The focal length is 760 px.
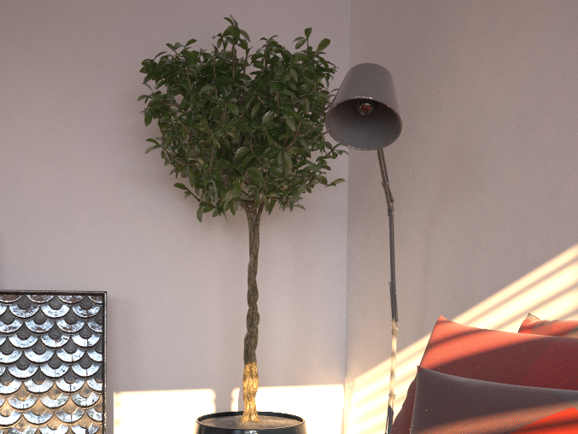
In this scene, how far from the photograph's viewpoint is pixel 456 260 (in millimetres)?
2562

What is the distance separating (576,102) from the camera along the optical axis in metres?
2.07

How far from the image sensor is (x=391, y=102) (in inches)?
73.6

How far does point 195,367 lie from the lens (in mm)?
3084

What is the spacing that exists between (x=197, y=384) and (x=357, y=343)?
702mm

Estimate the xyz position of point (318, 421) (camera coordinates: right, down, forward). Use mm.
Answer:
(131, 897, 3259)

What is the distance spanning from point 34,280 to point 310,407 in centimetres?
127

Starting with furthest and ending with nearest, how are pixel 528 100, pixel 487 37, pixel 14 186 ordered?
1. pixel 14 186
2. pixel 487 37
3. pixel 528 100

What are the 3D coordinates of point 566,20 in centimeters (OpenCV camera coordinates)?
(77, -54, 214)

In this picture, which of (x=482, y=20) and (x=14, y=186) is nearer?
(x=482, y=20)

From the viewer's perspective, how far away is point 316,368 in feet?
10.8

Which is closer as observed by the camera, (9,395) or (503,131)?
(503,131)

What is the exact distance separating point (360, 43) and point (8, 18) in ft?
4.71

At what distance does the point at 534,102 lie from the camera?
7.35 ft

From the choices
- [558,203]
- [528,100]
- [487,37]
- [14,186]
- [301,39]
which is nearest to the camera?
[558,203]

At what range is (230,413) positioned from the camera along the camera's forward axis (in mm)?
2955

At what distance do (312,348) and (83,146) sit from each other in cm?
127

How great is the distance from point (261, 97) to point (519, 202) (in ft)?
3.09

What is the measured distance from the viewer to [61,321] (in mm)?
2748

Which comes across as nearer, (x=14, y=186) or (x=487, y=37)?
(x=487, y=37)

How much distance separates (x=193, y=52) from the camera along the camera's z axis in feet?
8.66

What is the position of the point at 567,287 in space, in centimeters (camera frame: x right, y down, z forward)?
(76, 19, 205)

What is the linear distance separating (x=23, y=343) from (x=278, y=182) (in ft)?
3.54
